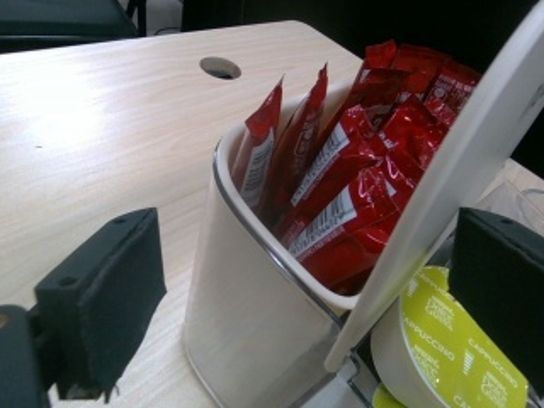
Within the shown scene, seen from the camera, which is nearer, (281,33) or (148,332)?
(148,332)

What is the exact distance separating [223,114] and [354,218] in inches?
11.33

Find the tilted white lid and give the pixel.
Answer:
[470, 160]

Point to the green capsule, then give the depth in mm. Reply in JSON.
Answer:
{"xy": [453, 357], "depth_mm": 117}

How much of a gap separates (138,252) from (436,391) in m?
0.094

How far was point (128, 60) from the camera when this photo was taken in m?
0.386

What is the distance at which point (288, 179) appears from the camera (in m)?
0.143

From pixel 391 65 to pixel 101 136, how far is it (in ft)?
0.764

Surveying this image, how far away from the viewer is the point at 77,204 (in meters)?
0.251

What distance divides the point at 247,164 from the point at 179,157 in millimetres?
214

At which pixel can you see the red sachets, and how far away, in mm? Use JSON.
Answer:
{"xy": [351, 186], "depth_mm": 113}

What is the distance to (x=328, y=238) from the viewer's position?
0.380ft

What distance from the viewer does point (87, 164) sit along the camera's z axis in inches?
10.92

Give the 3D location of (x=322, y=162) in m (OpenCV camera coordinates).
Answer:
(0.018, -0.015, 0.130)

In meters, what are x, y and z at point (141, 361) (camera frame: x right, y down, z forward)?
(-0.070, 0.085, 0.197)

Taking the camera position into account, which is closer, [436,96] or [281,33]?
[436,96]

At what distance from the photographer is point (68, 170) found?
0.268 metres

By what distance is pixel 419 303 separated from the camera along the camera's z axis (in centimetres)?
12.6

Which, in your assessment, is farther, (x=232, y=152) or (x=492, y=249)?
(x=232, y=152)

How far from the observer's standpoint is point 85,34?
850 millimetres
